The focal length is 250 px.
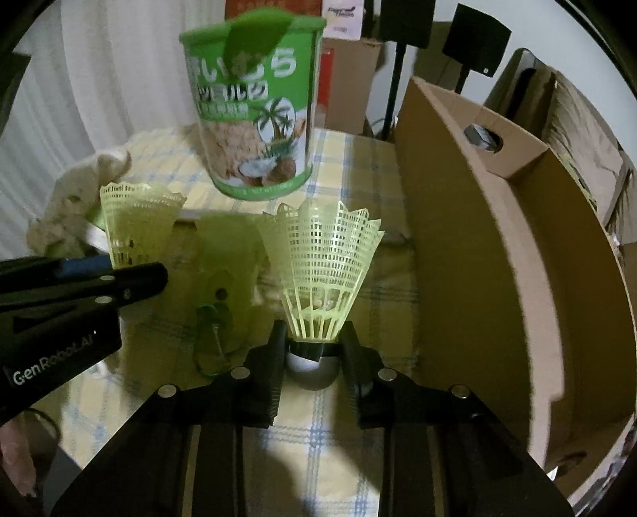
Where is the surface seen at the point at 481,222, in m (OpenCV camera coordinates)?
(0.077, -0.019, 0.090)

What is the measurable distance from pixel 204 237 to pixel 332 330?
0.101m

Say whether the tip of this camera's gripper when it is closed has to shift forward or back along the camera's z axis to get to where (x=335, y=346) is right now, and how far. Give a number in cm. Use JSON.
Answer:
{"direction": "back", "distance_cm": 2.4}

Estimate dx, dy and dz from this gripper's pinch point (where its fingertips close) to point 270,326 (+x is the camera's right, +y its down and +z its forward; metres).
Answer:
(-0.027, 0.002, 0.016)

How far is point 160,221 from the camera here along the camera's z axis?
123 millimetres

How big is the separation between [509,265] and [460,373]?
54mm

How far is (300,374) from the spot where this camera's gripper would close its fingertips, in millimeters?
30

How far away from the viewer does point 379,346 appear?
0.469 feet

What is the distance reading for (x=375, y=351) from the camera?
0.097m

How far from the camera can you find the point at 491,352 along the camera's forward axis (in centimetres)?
7.2

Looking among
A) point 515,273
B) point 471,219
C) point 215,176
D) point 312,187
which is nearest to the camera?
point 515,273

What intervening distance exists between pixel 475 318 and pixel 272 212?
16.2 cm

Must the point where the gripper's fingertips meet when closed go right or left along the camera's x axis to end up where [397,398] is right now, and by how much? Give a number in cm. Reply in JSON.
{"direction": "right", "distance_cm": 2.5}

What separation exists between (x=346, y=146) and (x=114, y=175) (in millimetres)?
277

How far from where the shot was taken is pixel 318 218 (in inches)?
4.00

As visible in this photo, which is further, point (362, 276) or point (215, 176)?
point (215, 176)

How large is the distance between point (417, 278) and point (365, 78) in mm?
526

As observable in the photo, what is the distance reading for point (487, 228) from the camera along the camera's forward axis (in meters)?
0.086

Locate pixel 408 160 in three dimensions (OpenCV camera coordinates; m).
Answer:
(0.093, -0.100, 0.208)

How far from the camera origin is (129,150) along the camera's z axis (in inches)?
9.78

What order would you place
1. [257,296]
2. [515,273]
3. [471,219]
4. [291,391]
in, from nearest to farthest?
[515,273] < [471,219] < [291,391] < [257,296]

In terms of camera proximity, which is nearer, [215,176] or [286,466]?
[286,466]

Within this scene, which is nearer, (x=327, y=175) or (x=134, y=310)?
(x=134, y=310)

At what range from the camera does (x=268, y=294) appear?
0.513ft

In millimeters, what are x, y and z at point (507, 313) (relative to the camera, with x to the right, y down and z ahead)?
(71, 18, 67)

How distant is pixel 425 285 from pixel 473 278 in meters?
0.057

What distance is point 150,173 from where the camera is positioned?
0.217 metres
